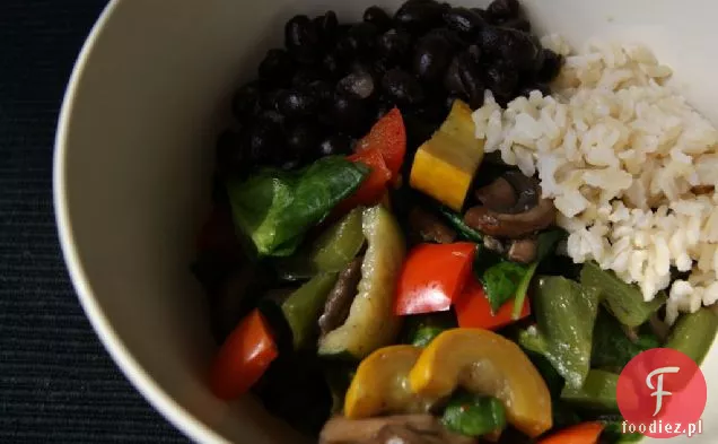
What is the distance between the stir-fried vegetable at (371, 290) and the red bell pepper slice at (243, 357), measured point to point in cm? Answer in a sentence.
It's about 3.9 centimetres.
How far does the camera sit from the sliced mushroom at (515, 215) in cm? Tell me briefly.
Roughly 31.9 centimetres.
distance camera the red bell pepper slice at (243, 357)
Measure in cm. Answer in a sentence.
Its depth is about 30.3 centimetres.
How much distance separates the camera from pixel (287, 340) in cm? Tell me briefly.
Around 31.1 centimetres.
